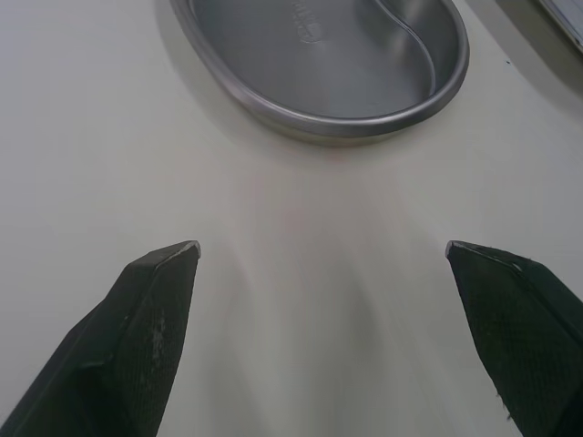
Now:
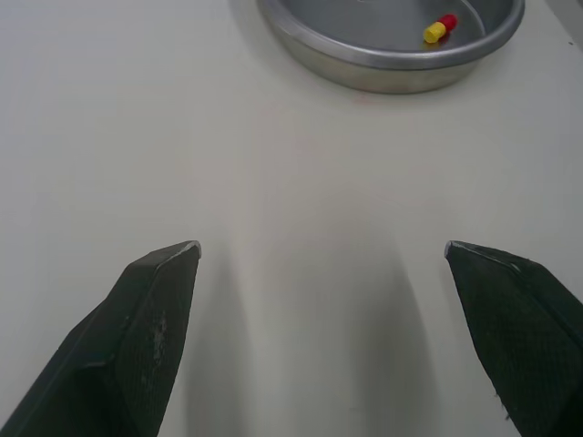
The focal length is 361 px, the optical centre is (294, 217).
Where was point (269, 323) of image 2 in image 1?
[308, 424]
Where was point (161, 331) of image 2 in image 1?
on the gripper
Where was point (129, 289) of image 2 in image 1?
on the gripper
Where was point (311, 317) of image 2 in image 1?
[344, 407]
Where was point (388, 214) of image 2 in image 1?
[390, 285]
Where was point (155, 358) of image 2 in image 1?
on the gripper
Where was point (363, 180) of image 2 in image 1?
[360, 255]
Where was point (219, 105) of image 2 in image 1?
[200, 201]
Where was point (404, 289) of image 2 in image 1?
[420, 358]
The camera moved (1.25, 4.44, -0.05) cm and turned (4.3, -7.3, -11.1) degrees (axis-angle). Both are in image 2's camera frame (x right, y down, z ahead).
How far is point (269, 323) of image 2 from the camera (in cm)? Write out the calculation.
In image 1: (308, 424)
Lens distortion: small
With the camera's turn undone = (308, 424) rotated by (-4.3, 7.3, 11.1) degrees = (311, 466)
Parallax in y = 466 − 323 = 143 px
Pixels from centre = 466 − 217 = 249 px
Depth = (focal length × move down − pixels from centre × move ahead) ÷ parallax = (361 × 4.44 − 249 × (-0.05)) ÷ 143 = (1602.84 − (-12.45)) ÷ 143 = 1615.29 ÷ 143 = 11.3 cm
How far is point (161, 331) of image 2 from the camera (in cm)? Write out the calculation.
In image 1: it moves with the camera, so can't triangulate
Estimated depth ≈ 7.1 cm
